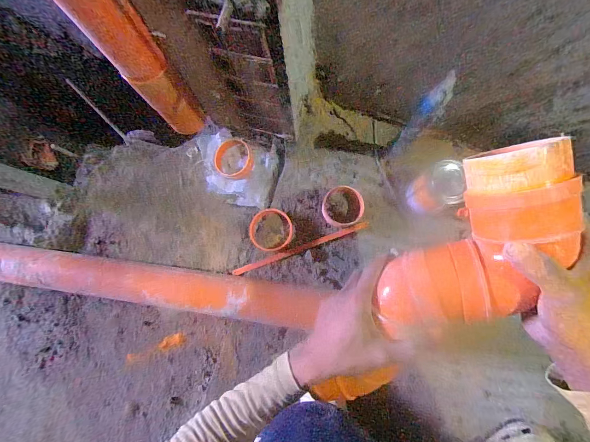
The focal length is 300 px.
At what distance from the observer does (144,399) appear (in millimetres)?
640

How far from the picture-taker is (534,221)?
25.3cm

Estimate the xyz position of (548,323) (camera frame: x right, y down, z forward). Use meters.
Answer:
(0.228, 0.092, 0.264)

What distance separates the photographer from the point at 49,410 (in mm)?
643

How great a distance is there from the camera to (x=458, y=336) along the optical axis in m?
0.58

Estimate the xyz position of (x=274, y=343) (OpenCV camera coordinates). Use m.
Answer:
(-0.043, 0.253, 0.602)

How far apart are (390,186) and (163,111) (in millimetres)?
485

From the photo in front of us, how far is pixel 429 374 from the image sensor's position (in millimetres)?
579

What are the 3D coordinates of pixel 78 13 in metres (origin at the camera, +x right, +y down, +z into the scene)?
(-0.260, -0.249, 0.359)

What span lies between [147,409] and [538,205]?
78.4cm

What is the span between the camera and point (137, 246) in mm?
674

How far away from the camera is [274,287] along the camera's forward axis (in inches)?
23.17

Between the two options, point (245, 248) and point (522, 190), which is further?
point (245, 248)

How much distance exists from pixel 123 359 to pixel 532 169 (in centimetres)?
80.4

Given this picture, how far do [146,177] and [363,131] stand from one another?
53.1cm

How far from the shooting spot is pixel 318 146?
66.6cm

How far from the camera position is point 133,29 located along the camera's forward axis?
40.3 centimetres

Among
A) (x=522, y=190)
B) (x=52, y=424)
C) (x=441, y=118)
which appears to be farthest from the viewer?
(x=52, y=424)

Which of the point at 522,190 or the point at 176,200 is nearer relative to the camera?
the point at 522,190

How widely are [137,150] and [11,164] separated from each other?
244mm

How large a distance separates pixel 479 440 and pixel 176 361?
2.046ft

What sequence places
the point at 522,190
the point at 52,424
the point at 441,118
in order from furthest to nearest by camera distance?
1. the point at 52,424
2. the point at 441,118
3. the point at 522,190

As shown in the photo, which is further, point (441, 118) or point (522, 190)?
point (441, 118)
